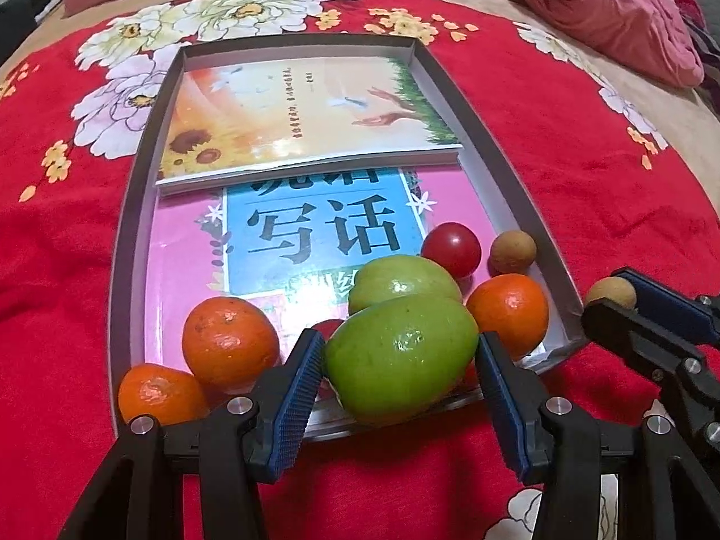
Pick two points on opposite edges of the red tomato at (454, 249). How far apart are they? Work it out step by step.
Real span ≈ 3.1 cm
Opposite edges: (431, 231), (477, 267)
Span in the image = √((477 - 431)² + (267 - 231)²) = 58 px
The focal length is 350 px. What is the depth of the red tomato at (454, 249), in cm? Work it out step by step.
Distance = focal length × real span / span in the image = 350 × 3.1 / 58 = 18.7 cm
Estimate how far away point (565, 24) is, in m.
0.508
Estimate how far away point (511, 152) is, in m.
0.261
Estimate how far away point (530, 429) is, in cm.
6.9
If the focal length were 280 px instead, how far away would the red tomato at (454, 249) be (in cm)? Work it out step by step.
Distance = focal length × real span / span in the image = 280 × 3.1 / 58 = 15.0 cm
